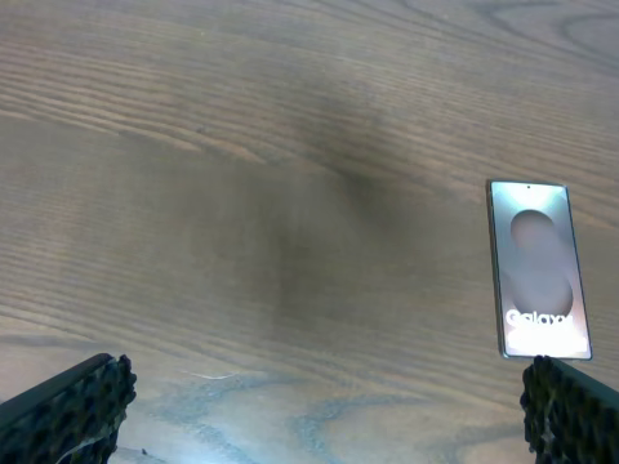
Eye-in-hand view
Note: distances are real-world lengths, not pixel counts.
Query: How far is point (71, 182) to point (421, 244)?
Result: About 31.9 centimetres
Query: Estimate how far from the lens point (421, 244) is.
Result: About 37.5 centimetres
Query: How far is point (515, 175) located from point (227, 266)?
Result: About 28.9 centimetres
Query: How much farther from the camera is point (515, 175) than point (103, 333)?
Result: About 6.4 centimetres
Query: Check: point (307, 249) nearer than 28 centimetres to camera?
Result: No
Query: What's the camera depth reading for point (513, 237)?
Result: About 37.9 centimetres
